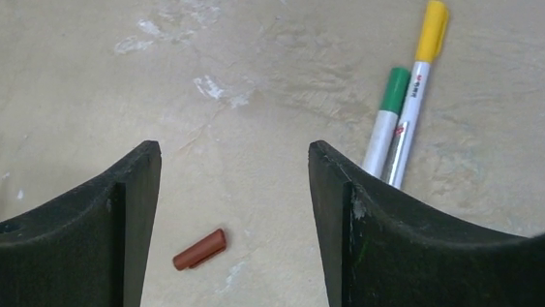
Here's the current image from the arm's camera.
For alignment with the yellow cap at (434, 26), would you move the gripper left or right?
right
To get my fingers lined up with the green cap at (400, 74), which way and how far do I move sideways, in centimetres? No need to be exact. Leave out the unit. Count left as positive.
-11
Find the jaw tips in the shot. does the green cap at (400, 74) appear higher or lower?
higher
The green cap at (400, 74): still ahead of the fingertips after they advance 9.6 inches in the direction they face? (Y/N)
N
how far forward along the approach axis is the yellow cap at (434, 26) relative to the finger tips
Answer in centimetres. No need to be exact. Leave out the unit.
13
